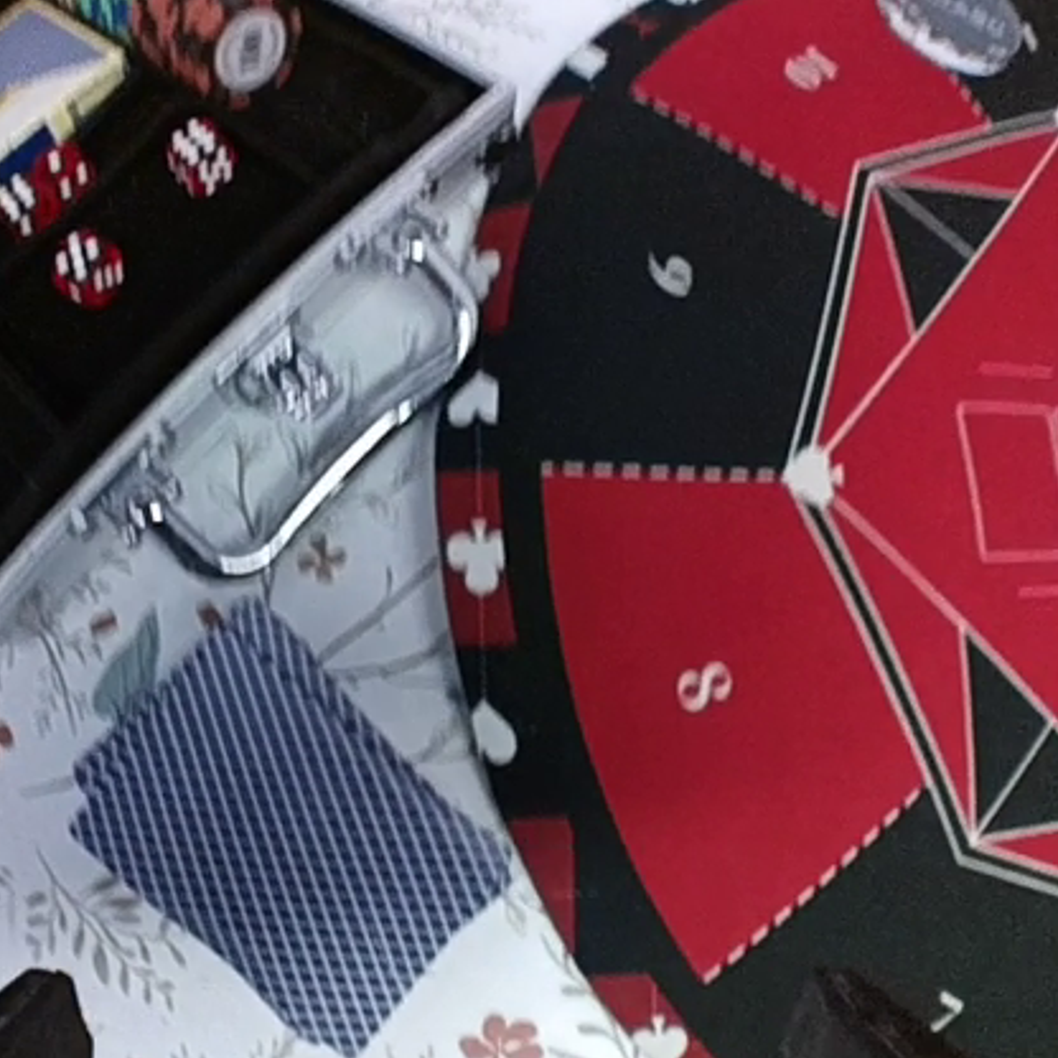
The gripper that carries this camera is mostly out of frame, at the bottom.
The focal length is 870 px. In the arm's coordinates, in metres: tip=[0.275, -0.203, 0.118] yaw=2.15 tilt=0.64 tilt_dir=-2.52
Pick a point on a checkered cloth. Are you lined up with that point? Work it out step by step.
Checkered cloth: pixel (253, 804)
Where the gripper would land if lowered vertically: (455, 907)
Offset right in the picture ≈ -0.044 m
Offset up in the picture ≈ 0.022 m
Picture right, in the arm's axes = (cos(yaw), sin(yaw)) = (cos(2.15), sin(2.15)) = (-0.547, 0.837)
Picture up, in the arm's axes = (-sin(yaw), cos(yaw)) = (-0.837, -0.547)
Move = offset right × picture right + offset up × picture up = -0.044 × (-0.547, 0.837) + 0.022 × (-0.837, -0.547) = (0.006, -0.049) m
Target = tip + move = (0.275, -0.203) + (0.006, -0.049) = (0.281, -0.252) m
Distance to move = √(0.006² + (-0.049)²) = 0.049 m
Lined up (within 0.02 m)? 0.049 ≥ 0.02, so no
